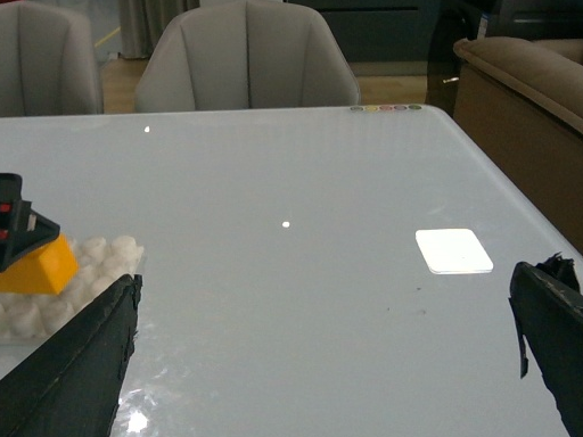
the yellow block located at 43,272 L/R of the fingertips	Left.
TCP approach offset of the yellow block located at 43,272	20.7 cm.
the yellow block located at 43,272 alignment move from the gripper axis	Left: 19.5 cm; down: 18.7 cm.
